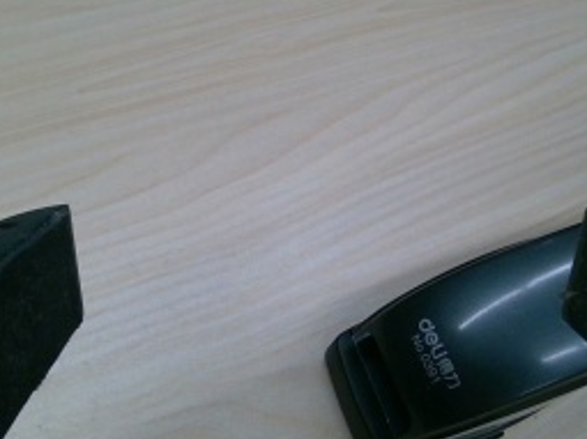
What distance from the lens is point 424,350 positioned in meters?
0.151

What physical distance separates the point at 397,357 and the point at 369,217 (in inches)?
3.15

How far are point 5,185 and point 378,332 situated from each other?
0.168 meters

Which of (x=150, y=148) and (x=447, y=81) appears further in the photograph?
(x=447, y=81)

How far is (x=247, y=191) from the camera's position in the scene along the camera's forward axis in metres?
0.223

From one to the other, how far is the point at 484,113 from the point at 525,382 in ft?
0.524

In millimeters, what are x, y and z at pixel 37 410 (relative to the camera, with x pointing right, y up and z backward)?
(-87, -65, -168)

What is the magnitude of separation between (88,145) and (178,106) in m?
0.047

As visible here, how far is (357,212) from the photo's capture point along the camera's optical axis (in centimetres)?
22.3

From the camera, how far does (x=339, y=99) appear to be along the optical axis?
25.8cm

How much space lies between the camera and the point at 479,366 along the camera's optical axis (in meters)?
0.147

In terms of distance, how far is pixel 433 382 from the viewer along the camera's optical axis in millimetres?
148

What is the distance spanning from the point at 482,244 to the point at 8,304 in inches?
7.61

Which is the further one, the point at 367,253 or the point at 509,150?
the point at 509,150

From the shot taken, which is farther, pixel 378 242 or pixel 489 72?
pixel 489 72

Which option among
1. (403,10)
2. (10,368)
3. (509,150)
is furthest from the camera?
(403,10)

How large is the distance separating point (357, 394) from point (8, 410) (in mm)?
117

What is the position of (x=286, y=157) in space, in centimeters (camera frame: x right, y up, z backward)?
(-0.3, 2.9, -23.5)

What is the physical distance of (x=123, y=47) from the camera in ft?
0.867

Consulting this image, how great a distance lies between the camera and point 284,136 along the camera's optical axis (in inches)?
9.52

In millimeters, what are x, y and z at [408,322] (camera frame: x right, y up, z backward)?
(36, -32, -156)

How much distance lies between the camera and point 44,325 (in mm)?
83

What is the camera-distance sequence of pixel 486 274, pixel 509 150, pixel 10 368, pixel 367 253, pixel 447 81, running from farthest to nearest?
pixel 447 81
pixel 509 150
pixel 367 253
pixel 486 274
pixel 10 368
